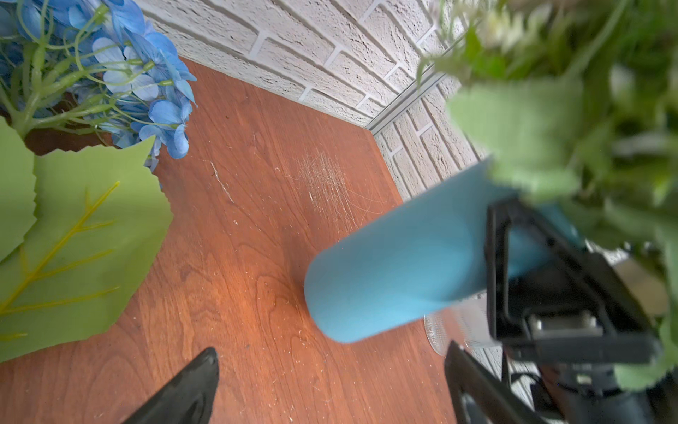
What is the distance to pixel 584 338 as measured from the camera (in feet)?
0.43

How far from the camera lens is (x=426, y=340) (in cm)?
45.7

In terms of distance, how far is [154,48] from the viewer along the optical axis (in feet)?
0.58

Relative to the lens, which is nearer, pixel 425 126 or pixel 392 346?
pixel 392 346

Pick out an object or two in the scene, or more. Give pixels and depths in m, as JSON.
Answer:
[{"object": "blue hydrangea", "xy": [140, 80], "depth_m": 0.198}, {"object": "blue vase", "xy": [396, 271], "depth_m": 0.183}]

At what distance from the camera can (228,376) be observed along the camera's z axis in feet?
0.70

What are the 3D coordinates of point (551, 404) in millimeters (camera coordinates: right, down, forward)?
(180, 140, 194)

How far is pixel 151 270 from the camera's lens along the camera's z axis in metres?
0.20

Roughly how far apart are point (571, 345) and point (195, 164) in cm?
35.0

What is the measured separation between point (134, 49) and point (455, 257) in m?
0.28

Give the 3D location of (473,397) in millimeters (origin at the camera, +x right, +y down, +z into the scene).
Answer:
(45, 53, 76)

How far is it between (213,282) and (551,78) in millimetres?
269

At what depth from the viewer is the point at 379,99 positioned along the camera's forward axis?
644 millimetres

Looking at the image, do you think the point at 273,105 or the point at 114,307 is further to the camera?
the point at 273,105

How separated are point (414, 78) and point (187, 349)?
2.327ft

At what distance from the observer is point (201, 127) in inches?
11.79

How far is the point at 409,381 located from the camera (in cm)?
37.8

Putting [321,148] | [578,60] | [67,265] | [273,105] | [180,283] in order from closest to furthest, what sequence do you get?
[578,60] < [67,265] < [180,283] < [273,105] < [321,148]
